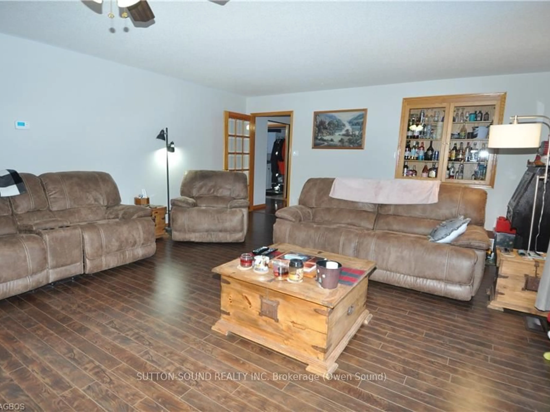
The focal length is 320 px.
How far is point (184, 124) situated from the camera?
5.48 meters

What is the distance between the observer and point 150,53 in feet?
12.5

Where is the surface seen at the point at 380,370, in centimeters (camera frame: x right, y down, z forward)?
(63, 99, 194)

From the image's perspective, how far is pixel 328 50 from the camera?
3605 millimetres

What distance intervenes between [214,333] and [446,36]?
11.3 ft

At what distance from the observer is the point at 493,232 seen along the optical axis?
4943 millimetres

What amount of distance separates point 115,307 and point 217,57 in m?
3.09

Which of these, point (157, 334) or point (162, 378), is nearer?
point (162, 378)

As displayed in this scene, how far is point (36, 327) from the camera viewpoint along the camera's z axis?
7.16 ft

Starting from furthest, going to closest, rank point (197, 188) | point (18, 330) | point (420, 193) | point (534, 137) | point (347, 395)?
point (197, 188), point (420, 193), point (534, 137), point (18, 330), point (347, 395)

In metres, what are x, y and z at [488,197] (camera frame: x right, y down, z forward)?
(3.22, -0.12, 4.94)

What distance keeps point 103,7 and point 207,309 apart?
267 centimetres

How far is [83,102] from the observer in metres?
3.99

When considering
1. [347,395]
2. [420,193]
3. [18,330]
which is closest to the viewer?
[347,395]

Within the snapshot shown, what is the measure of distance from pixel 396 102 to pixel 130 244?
15.4 ft

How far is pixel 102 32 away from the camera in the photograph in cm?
315

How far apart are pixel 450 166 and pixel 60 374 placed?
5602mm

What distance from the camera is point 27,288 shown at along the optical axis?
8.60ft

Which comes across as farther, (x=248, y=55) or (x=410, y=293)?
(x=248, y=55)

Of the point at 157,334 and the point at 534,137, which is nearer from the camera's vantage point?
the point at 157,334

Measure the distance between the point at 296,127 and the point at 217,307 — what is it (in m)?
4.64

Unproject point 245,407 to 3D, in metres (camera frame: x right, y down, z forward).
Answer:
(-0.15, 1.02, 1.59)

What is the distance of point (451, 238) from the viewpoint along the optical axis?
3024mm
